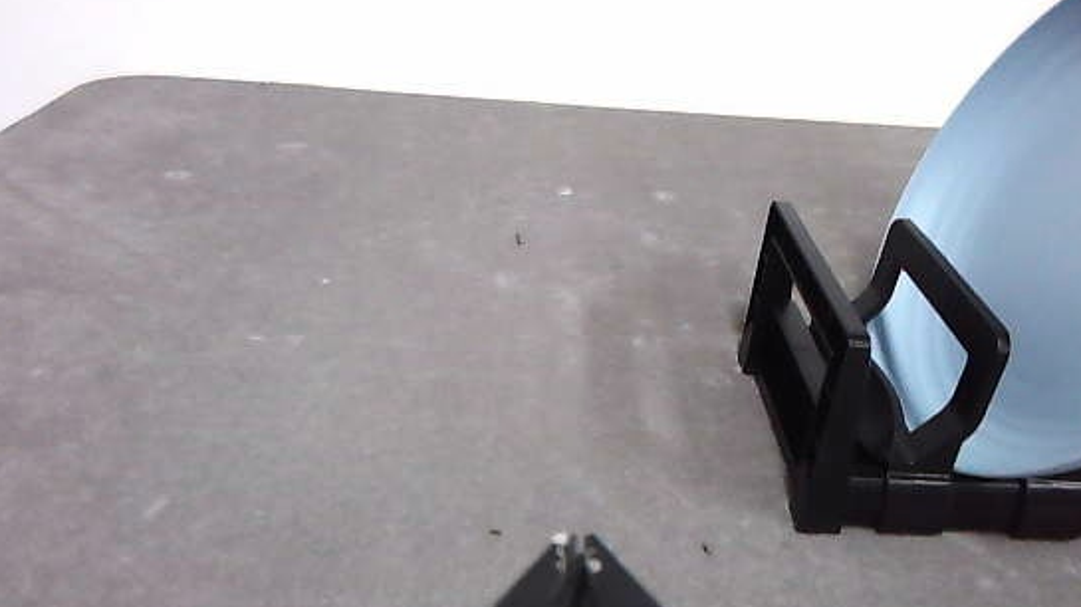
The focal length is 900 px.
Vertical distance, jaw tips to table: 115 mm
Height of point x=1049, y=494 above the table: 19 mm
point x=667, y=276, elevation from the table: 0 mm
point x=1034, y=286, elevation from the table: 65 mm
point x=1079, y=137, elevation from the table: 114 mm
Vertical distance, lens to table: 209 mm
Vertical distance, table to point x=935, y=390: 18 mm
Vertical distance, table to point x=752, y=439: 0 mm
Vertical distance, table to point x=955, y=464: 22 mm
